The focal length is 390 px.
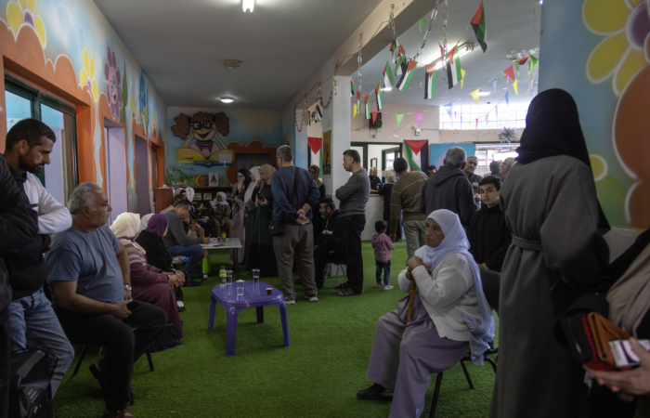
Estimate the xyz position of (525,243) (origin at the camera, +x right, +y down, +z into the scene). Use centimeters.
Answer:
(75, 13, 146)

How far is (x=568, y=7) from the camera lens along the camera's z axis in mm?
1849

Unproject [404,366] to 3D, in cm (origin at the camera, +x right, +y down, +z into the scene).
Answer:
(41, 81, 203)

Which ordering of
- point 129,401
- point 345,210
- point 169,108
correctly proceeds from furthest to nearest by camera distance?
point 169,108
point 345,210
point 129,401

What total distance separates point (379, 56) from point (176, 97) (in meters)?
5.28

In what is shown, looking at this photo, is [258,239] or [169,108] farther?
[169,108]

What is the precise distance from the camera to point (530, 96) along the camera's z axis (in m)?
9.56

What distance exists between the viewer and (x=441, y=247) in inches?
87.6

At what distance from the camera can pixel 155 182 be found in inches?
349

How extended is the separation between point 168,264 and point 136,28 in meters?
3.29

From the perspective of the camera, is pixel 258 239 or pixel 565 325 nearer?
pixel 565 325

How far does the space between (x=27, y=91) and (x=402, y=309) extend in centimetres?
314

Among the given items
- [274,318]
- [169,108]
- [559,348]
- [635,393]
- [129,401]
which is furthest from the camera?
[169,108]

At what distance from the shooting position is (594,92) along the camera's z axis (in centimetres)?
173

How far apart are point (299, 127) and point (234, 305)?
667 centimetres

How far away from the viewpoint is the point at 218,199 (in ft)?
24.7

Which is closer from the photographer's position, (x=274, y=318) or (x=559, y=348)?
(x=559, y=348)

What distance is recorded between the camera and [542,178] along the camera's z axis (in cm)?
137

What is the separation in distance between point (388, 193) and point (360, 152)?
13.3 feet

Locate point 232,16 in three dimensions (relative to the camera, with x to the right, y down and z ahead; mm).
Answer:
(-1115, -2325, 4730)

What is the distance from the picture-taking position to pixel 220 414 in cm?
226

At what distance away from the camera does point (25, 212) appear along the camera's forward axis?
1.40 meters

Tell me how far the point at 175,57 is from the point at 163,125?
4.01 meters
